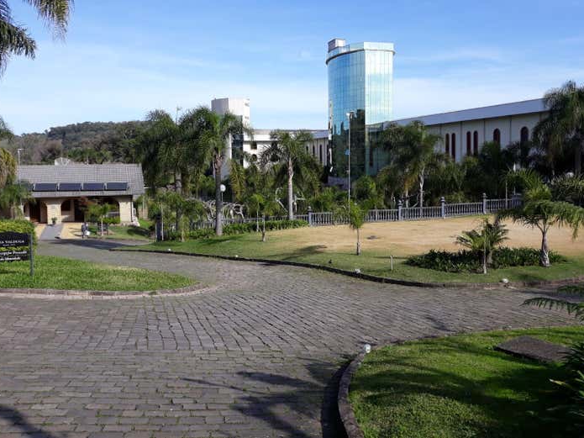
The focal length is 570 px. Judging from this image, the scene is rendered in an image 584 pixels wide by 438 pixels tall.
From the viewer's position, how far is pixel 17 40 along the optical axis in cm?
1928

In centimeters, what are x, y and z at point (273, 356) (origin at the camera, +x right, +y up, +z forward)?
(-26, -191, 794)

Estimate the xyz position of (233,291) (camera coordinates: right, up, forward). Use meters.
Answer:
(-1.43, -1.75, 13.80)

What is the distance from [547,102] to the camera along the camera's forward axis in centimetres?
3846

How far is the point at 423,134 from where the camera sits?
38654mm

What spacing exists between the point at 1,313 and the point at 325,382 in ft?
21.1

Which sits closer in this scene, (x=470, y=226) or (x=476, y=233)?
(x=476, y=233)

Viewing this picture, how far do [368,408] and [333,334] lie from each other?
3817 mm

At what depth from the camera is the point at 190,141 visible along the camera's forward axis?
2720 centimetres

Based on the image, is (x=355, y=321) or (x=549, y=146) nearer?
(x=355, y=321)

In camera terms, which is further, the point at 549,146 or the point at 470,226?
the point at 549,146

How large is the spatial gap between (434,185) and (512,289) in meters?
28.0

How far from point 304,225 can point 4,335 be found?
22921mm

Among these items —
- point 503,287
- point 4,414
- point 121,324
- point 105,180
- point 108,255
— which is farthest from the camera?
point 105,180

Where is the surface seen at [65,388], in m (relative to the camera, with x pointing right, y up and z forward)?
(-2.49, -1.87, 6.26)

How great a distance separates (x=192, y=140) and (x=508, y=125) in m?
35.7

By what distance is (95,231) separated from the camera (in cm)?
4284

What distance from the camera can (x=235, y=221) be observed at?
31667 millimetres

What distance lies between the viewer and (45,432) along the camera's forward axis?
5.10 m

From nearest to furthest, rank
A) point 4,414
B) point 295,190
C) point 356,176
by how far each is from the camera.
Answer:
point 4,414 < point 295,190 < point 356,176

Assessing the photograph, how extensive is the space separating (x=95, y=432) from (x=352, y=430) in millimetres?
2323

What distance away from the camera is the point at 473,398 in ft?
18.5

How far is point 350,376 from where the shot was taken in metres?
6.71
